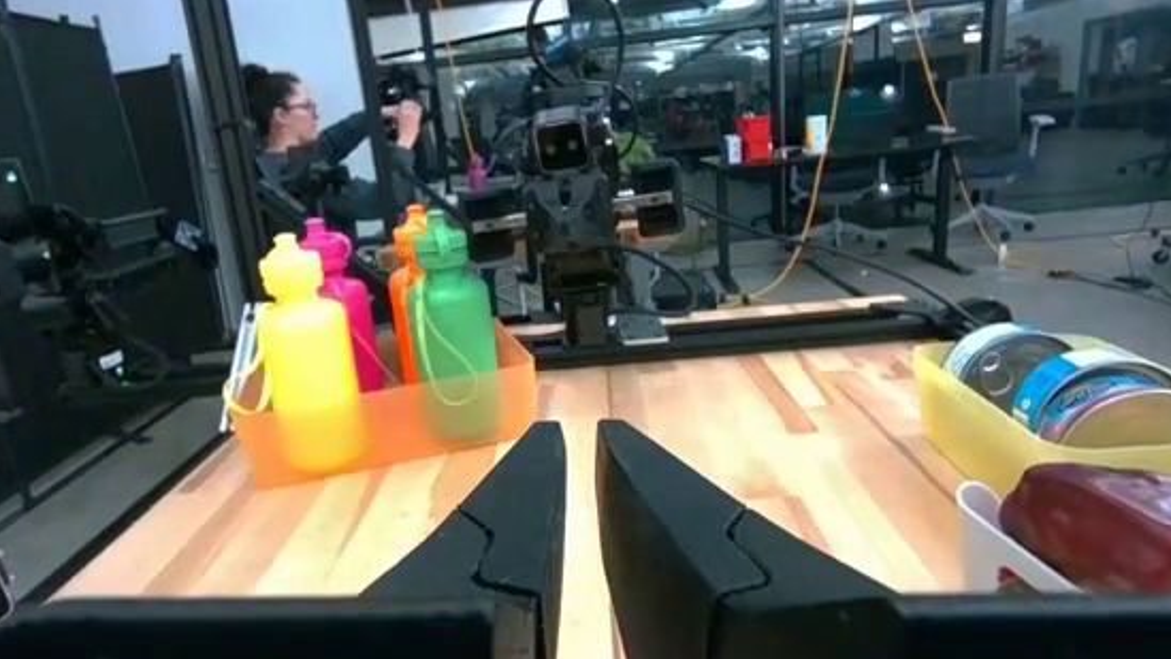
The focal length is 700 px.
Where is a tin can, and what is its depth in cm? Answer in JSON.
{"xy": [1110, 419], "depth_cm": 37.4}
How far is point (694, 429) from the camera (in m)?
0.590
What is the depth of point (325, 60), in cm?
330.6
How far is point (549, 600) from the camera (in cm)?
6.8
